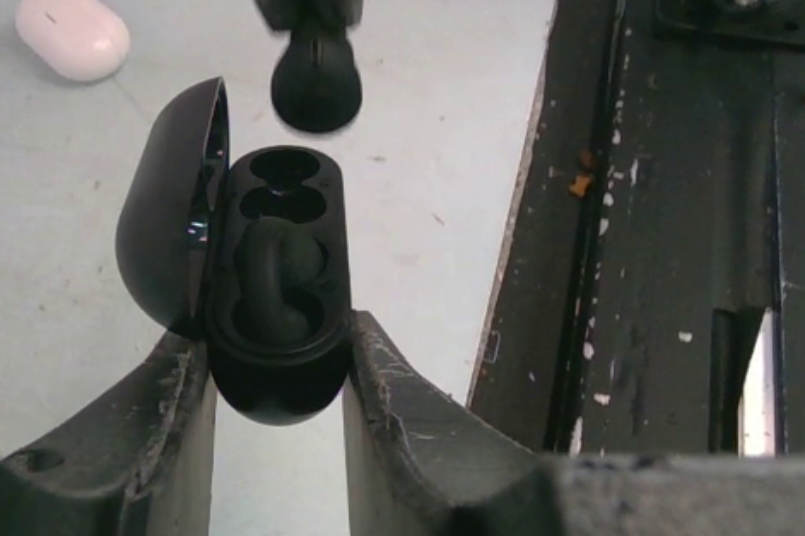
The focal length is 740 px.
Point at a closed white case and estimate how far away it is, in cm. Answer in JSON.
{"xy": [74, 29], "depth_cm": 33.7}
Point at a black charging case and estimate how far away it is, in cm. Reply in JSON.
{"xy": [279, 381], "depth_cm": 11.5}
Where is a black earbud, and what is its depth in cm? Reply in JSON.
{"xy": [317, 82], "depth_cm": 12.3}
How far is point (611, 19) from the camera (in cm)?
36.1
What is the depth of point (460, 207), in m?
0.290
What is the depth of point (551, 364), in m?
0.252
